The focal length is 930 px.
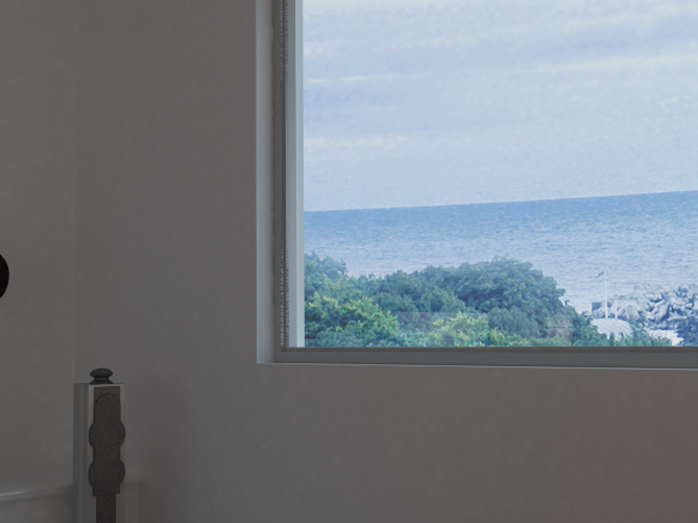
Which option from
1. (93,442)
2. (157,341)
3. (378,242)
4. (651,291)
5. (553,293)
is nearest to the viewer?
(651,291)

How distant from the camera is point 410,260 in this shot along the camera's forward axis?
3697 millimetres

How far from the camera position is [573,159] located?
321 centimetres

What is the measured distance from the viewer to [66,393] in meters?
5.08

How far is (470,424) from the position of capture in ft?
10.8

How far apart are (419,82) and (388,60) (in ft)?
0.68

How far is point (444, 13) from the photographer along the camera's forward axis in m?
3.65

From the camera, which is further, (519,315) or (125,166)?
(125,166)

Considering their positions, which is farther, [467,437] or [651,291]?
[467,437]

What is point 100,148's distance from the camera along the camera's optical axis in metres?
5.06

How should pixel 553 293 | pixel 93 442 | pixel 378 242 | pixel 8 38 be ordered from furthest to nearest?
pixel 8 38 > pixel 93 442 > pixel 378 242 > pixel 553 293

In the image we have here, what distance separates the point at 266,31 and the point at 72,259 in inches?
70.0

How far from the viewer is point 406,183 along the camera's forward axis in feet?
12.3

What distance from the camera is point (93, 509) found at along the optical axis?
4.13 meters

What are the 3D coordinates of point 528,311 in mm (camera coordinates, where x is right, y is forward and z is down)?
(647, 3305, 181)

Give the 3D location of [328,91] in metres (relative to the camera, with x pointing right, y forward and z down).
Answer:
(-0.09, 4.07, -0.74)

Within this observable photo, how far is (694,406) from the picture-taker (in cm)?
274

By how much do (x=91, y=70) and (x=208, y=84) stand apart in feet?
3.45

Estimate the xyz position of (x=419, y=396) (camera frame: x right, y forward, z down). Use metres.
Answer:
(0.27, 3.46, 0.51)

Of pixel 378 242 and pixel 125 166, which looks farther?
pixel 125 166

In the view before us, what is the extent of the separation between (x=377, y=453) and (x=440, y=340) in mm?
505

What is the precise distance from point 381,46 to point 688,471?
210 cm

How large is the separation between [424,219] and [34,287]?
2.39m
